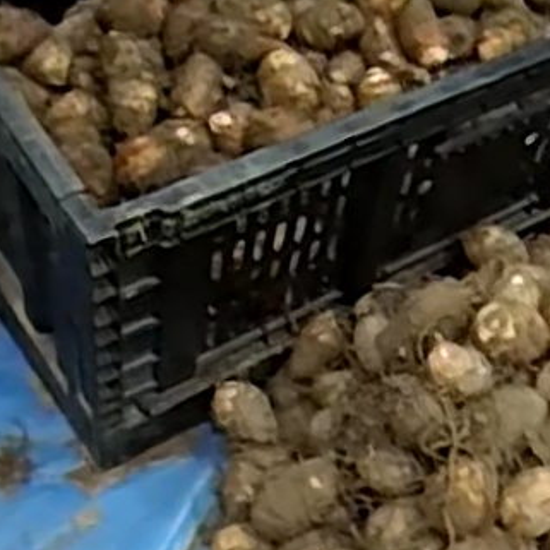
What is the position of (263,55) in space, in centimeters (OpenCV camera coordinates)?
(-0.8, -16.1, 77.4)

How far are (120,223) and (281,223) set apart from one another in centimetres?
13.6

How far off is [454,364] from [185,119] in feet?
0.973

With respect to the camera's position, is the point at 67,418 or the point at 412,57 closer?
the point at 67,418

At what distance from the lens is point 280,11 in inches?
32.46

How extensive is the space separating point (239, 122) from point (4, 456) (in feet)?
0.894

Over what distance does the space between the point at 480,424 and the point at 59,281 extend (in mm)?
240

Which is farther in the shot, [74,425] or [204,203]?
[74,425]

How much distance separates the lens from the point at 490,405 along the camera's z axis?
0.568 m

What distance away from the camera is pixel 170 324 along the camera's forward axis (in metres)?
0.633

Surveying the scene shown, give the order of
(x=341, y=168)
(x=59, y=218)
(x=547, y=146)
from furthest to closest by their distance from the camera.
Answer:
(x=547, y=146) > (x=341, y=168) > (x=59, y=218)

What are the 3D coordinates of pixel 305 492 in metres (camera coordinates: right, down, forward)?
(0.018, 0.124, 0.601)

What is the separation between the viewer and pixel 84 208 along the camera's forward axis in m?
0.527

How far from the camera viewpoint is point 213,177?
21.31 inches

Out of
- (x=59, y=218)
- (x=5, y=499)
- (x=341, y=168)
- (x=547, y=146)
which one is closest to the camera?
(x=59, y=218)

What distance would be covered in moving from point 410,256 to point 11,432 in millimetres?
299

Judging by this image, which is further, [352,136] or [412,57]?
[412,57]

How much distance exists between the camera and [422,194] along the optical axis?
27.76 inches

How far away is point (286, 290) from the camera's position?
0.692 metres

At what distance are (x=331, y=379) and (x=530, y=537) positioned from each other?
0.593ft

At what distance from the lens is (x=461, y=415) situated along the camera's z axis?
563 mm

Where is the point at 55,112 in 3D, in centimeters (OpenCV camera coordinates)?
(-16.6, -12.4, 81.2)

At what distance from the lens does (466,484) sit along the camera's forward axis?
1.812ft
